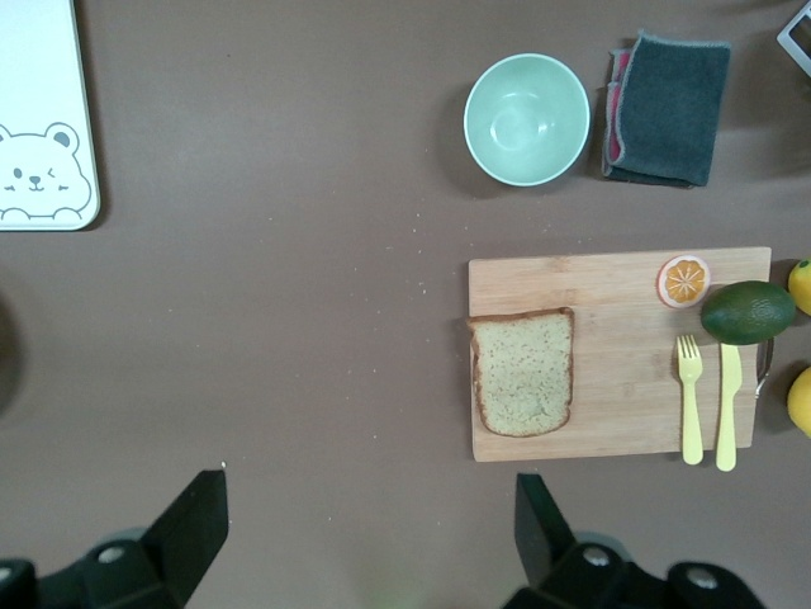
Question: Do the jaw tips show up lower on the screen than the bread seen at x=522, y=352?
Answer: Yes

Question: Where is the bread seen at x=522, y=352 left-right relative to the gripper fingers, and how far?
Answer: Right: 13.7 centimetres

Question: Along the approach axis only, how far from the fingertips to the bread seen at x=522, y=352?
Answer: Around 36.3 centimetres

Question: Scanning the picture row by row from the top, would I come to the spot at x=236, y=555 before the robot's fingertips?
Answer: No

